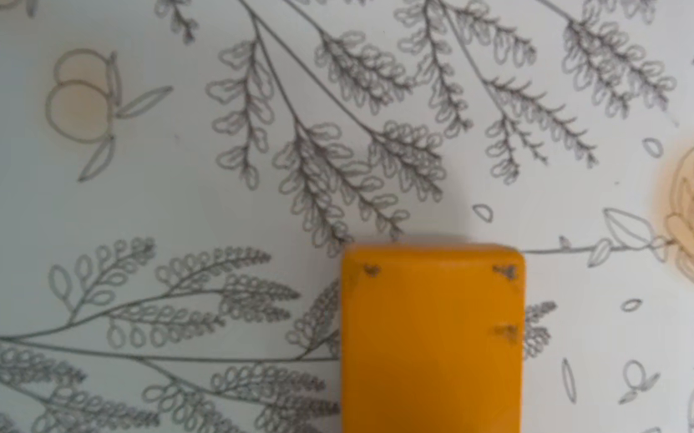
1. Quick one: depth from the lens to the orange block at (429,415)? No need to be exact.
80 millimetres
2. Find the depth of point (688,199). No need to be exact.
107 millimetres
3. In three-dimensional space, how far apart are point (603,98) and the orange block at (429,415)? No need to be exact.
67 millimetres
